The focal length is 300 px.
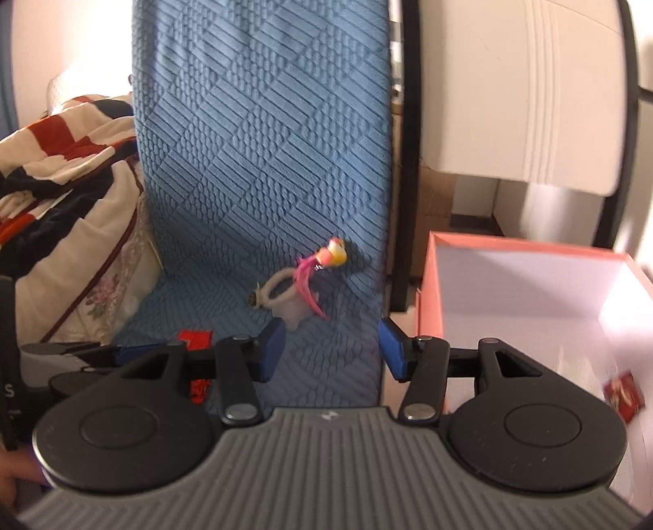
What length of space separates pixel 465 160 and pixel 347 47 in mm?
175

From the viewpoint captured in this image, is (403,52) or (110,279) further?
(110,279)

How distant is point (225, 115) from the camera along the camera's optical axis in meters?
0.324

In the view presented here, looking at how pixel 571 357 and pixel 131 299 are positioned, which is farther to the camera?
pixel 131 299

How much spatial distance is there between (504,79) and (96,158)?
1.920 ft

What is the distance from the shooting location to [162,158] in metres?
0.362

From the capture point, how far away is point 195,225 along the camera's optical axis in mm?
399

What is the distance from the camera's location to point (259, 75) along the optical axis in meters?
0.294

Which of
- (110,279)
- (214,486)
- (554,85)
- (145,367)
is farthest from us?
(110,279)

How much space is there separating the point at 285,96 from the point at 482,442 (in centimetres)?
34.3

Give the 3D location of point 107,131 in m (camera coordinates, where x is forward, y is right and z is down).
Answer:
(0.485, -0.487, -0.265)

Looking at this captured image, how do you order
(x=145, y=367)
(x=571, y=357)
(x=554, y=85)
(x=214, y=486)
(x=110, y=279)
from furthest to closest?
(x=110, y=279) → (x=571, y=357) → (x=554, y=85) → (x=145, y=367) → (x=214, y=486)

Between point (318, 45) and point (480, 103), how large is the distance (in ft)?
0.603

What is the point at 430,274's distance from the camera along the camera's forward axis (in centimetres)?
29.0

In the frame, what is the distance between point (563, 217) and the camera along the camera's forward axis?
0.626 m

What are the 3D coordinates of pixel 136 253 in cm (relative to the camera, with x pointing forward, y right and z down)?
(38.3, -28.9, 0.1)

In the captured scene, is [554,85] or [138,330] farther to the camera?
[138,330]

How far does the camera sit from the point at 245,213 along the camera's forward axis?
15.12 inches

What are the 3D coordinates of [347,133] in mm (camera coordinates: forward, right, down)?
(306, 17, -128)

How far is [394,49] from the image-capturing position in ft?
0.846

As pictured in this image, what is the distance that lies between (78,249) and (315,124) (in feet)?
1.107

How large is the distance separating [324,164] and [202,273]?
254mm

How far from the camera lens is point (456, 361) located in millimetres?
86
